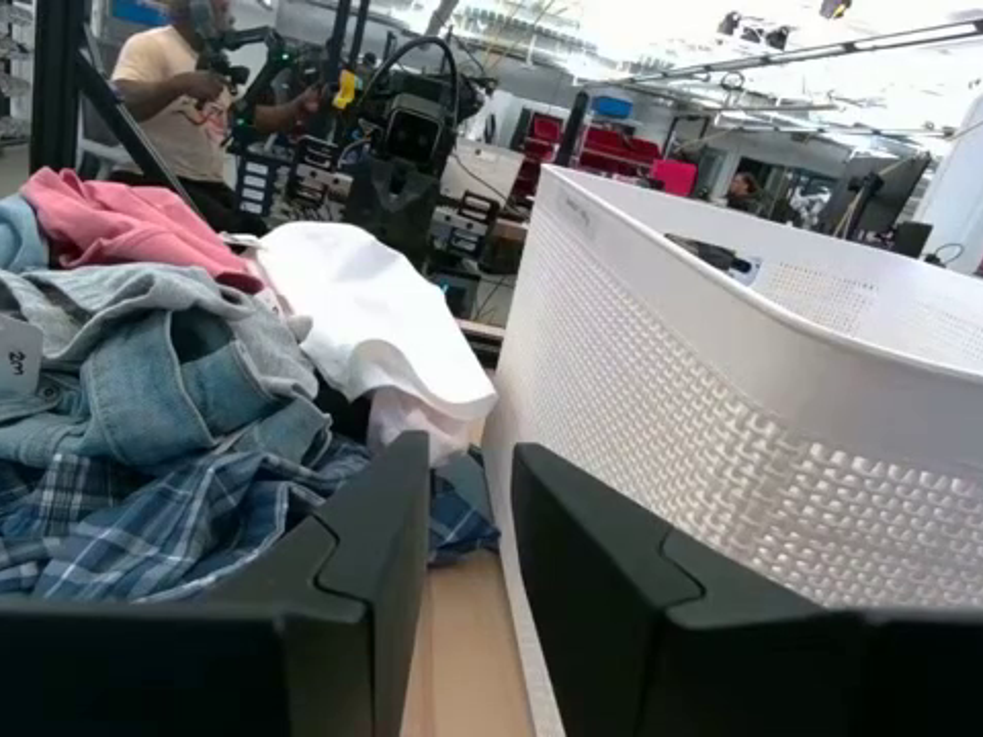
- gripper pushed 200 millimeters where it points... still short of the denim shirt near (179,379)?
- No
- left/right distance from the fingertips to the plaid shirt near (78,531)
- 0.134 meters left
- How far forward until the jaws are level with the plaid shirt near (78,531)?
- 0.116 meters
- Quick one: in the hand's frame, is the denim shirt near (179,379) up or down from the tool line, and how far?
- 0.045 meters down
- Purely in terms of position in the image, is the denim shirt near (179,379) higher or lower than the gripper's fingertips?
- Higher
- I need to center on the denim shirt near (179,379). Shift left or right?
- Left
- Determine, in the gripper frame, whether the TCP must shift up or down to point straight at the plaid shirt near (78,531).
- Down
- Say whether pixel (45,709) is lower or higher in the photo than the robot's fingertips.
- Lower
